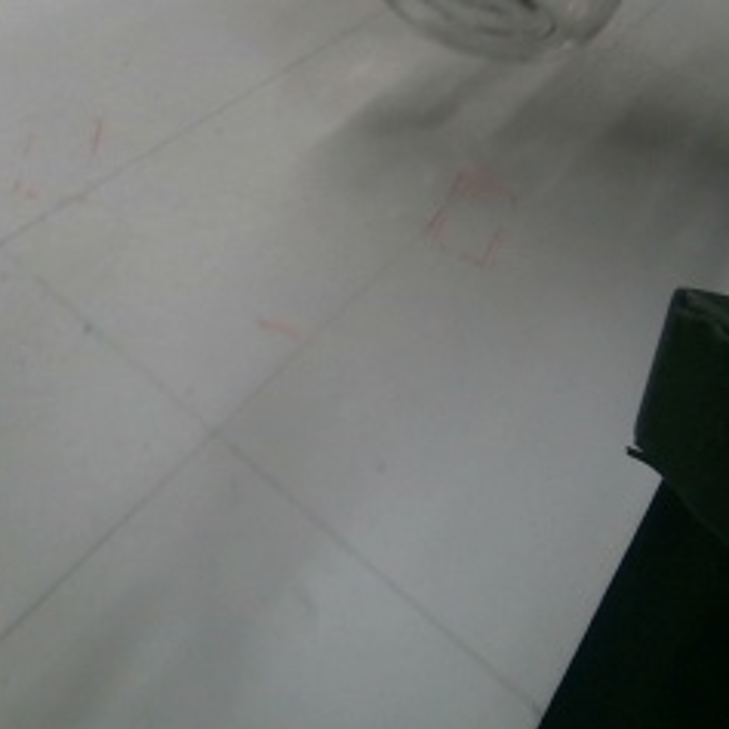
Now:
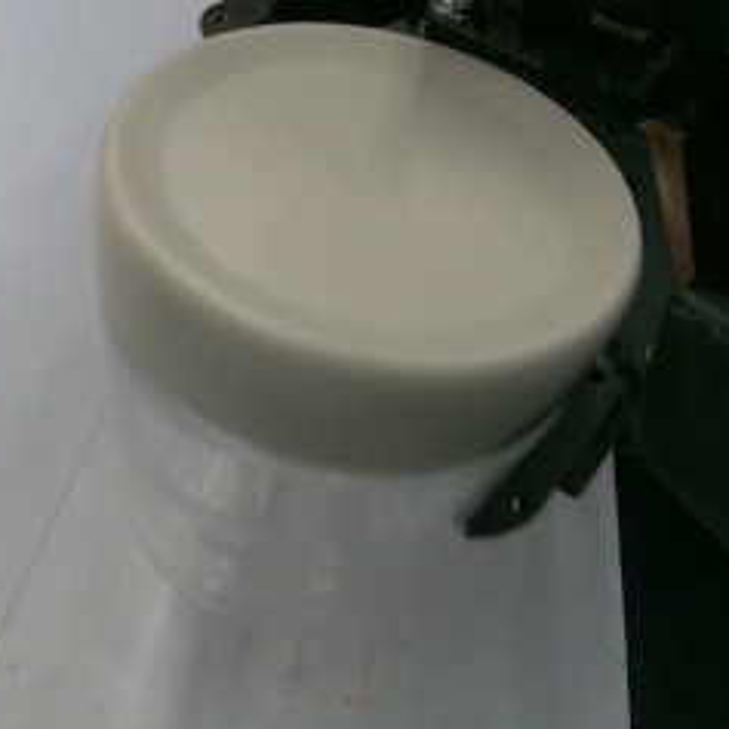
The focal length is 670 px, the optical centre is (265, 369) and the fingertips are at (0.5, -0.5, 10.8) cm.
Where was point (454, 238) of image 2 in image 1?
out of view
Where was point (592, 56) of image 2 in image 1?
out of view
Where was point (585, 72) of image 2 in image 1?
out of view
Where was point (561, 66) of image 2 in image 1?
out of view
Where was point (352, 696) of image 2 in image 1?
[471, 253]
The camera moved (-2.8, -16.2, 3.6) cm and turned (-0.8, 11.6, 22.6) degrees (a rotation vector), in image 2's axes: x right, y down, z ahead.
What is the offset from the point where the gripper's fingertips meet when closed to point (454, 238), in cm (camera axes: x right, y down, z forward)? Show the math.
In image 1: out of view, so can't triangulate
Depth: about 11.7 cm
Right of the camera = (x - centre x) * depth / focal length = (454 - 265) * 11.7 / 670 = 3.3 cm
Down from the camera = (y - centre y) * depth / focal length = (238 - 369) * 11.7 / 670 = -2.3 cm
From the fingertips = (right, down, depth) - fingertips = (3.3, -2.3, 11.7) - (0.5, -0.5, 10.8) = (2.8, -1.8, 0.9) cm
If I closed now, would that point be between the fingertips? maybe
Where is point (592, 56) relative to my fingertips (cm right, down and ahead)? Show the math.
In image 1: out of view, so can't triangulate
Depth: about 13.7 cm
Right of the camera: about 6.8 cm
Down from the camera: about -6.5 cm
From the fingertips = (right, down, depth) - fingertips = (6.8, -6.5, 13.7) - (0.5, -0.5, 10.8) = (6.3, -6.0, 2.9) cm
If I closed now, would that point be between the fingertips? no
